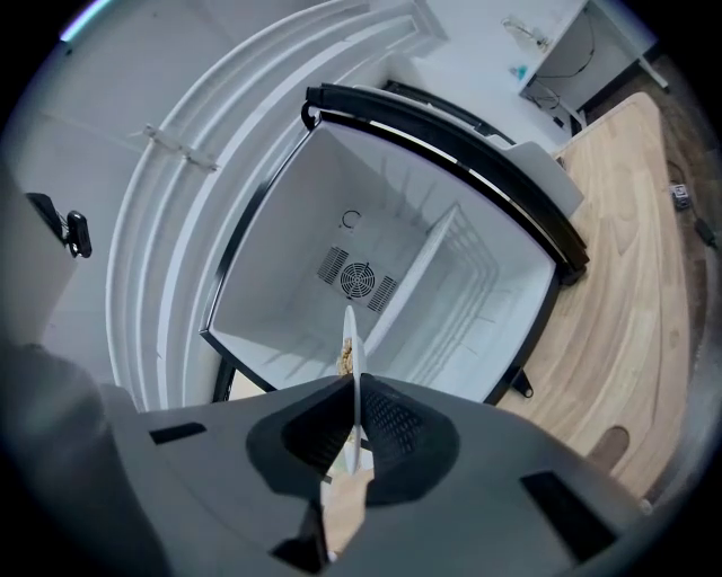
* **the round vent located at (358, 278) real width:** 8.2 cm
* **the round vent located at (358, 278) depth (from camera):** 40.5 cm
